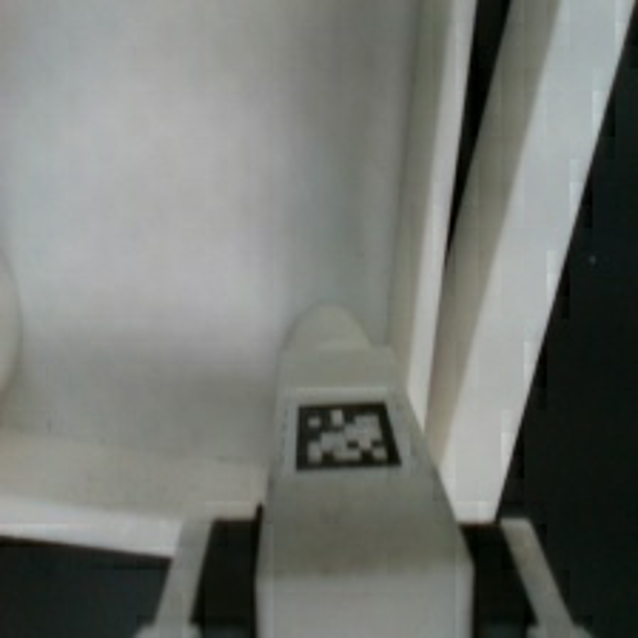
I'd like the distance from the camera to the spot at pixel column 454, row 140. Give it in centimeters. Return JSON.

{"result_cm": 12.2}

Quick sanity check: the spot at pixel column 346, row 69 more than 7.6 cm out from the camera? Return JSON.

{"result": true}

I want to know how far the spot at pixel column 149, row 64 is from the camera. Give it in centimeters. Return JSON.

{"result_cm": 13.6}

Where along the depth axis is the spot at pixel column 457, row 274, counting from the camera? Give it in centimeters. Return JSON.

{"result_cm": 14.6}

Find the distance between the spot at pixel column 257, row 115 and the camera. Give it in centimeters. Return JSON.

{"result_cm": 14.2}

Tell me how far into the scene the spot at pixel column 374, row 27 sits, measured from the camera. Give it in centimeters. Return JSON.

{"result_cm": 14.2}

